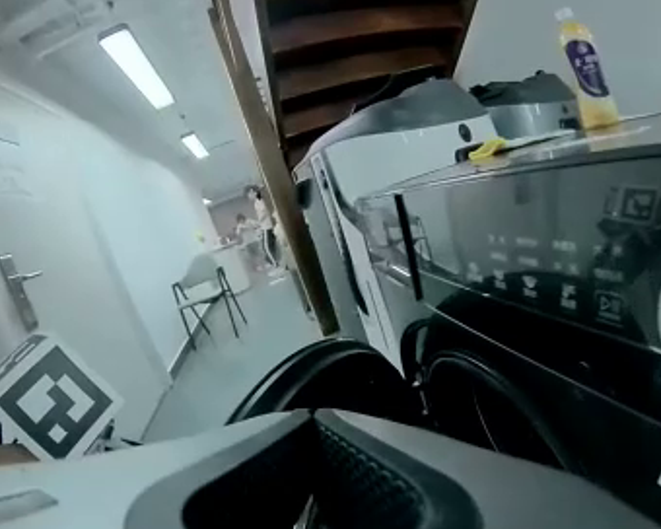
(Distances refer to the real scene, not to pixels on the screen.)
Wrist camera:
Between the point at (370, 316) and the point at (175, 10), the distance is 2.4 meters.
The distance between the camera and the point at (265, 86) comes out to 1.4 meters.
Depth comparison of the point at (247, 170) and the point at (574, 384): the farther is the point at (247, 170).
